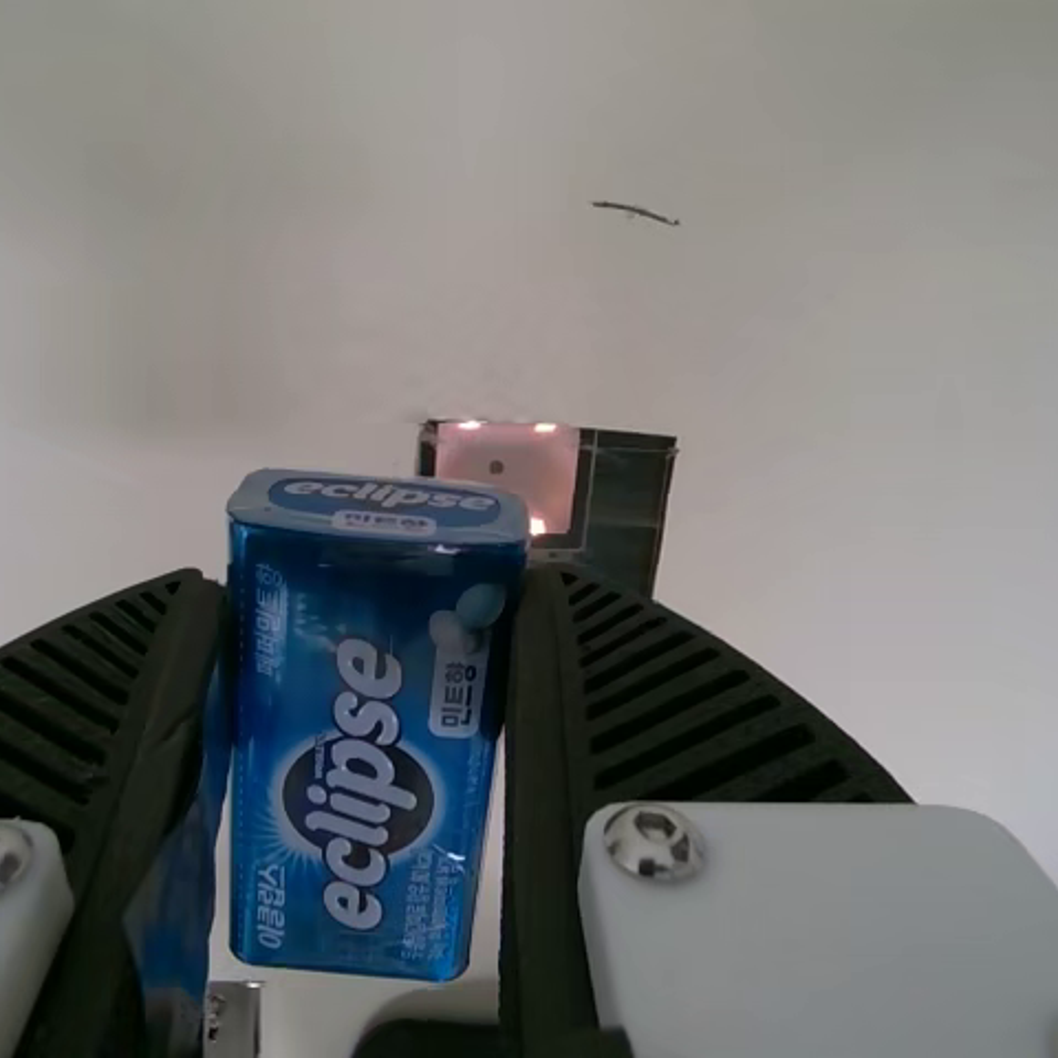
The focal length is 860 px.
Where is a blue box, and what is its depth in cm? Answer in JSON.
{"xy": [371, 585], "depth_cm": 11.2}
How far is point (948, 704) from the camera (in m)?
0.26
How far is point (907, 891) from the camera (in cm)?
6.2
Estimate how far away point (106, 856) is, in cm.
7.2
